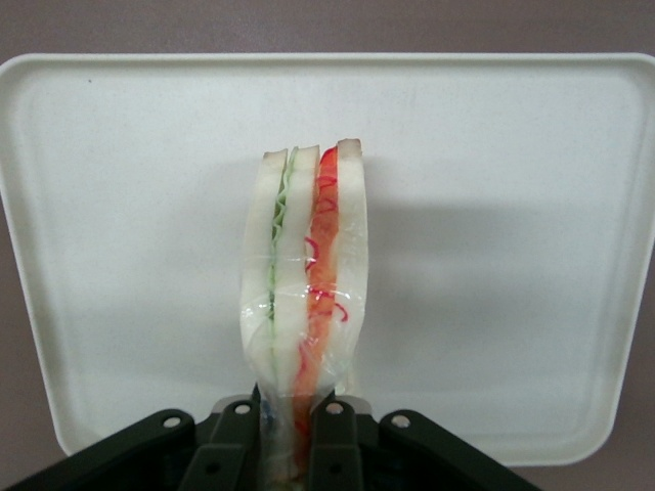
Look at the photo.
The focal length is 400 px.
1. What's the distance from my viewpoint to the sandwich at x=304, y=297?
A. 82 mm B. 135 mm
B
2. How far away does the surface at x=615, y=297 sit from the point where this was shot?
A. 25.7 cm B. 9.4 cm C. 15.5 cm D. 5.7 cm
A
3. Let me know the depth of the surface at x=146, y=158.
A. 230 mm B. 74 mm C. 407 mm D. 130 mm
A
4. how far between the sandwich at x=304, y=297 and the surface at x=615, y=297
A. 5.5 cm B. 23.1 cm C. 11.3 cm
B
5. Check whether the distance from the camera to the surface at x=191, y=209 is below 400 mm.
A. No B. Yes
B
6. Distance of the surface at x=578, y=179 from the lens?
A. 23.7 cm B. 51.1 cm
A
